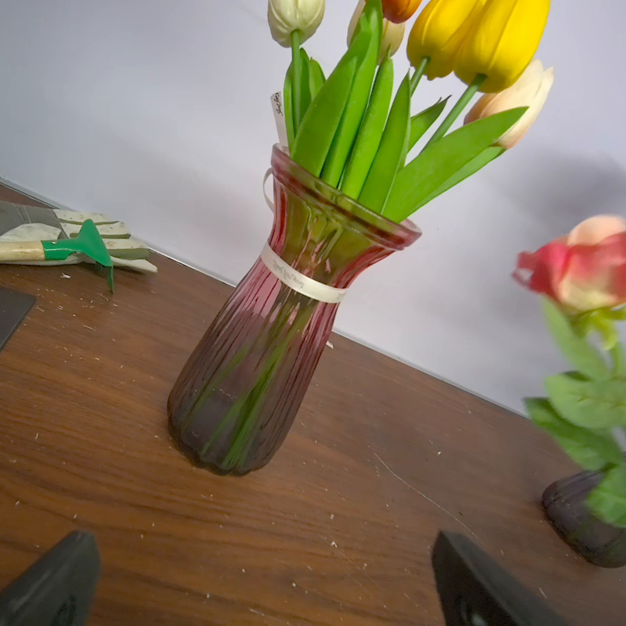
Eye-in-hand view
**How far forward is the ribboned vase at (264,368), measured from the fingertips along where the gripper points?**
14.4 cm

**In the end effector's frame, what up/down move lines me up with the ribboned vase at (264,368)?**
3.8 cm down

